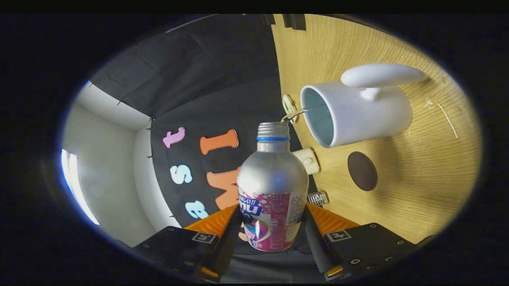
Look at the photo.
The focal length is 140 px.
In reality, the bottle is 6 centimetres wide.
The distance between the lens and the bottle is 10 centimetres.
